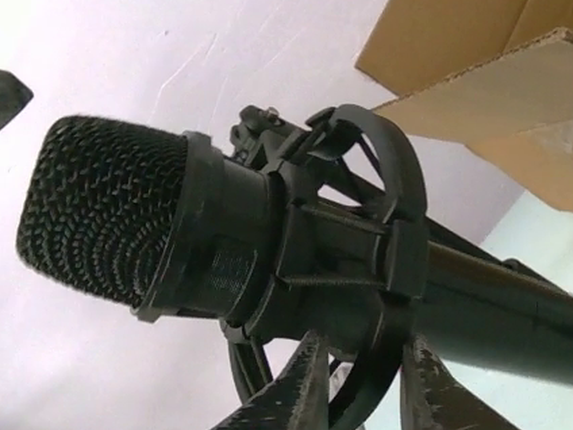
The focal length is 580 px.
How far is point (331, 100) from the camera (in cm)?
56.2
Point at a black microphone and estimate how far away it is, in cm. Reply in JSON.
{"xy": [192, 234], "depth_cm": 13.1}
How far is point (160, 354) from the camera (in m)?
0.670
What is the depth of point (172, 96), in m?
0.532
